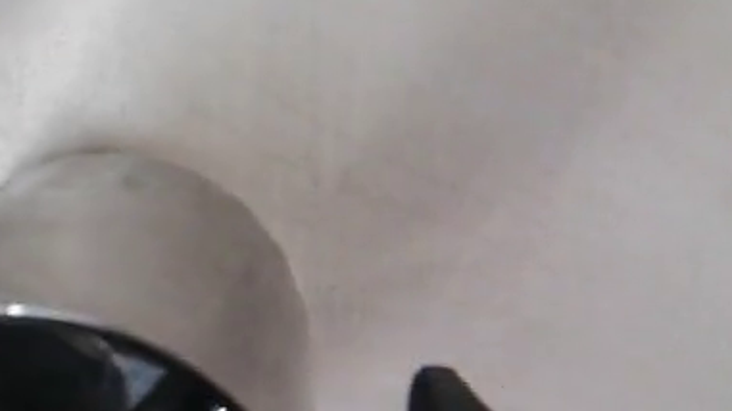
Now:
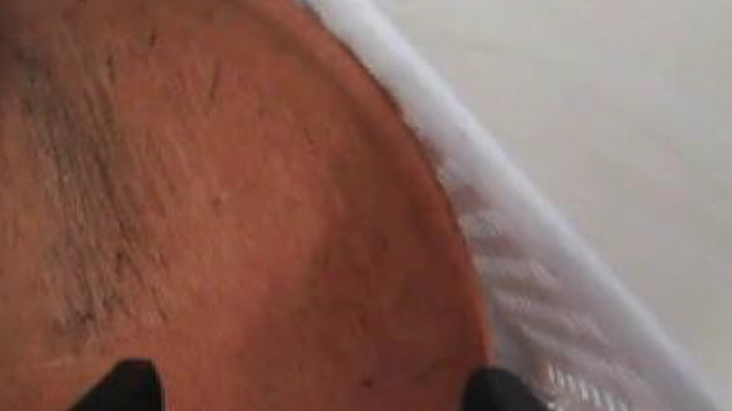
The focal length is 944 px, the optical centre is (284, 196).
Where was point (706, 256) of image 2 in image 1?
out of view
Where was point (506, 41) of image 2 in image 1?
out of view
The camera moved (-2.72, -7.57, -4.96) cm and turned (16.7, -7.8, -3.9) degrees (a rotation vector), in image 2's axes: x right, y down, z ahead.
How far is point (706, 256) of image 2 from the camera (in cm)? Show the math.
Match in image 1: out of view, so can't triangulate
Depth by eye ≈ 21.2 cm
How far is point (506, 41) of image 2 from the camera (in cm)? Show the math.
Match in image 1: out of view, so can't triangulate
Depth by eye ≈ 22.2 cm
